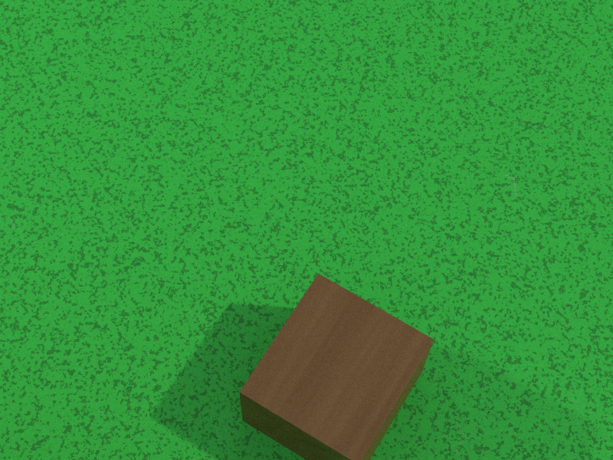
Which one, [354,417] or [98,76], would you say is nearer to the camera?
[354,417]

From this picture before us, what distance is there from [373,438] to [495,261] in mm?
83

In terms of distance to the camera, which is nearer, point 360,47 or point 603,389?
point 603,389

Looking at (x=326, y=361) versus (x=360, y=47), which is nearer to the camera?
(x=326, y=361)

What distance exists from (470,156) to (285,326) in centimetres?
9.8

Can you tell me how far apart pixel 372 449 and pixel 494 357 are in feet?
0.170

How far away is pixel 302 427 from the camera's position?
0.299 metres

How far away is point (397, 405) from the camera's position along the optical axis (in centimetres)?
31.4

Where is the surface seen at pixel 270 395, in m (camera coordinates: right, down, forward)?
(-0.010, 0.045, 0.303)

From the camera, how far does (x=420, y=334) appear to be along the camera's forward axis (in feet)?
1.022

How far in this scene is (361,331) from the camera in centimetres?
31.2

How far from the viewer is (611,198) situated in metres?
0.364

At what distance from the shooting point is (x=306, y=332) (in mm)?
311

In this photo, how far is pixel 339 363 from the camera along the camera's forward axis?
0.307 m

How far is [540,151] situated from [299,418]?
131mm

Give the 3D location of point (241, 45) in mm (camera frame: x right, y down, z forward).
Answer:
(-23, -64, 387)

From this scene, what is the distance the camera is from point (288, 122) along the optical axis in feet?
1.226
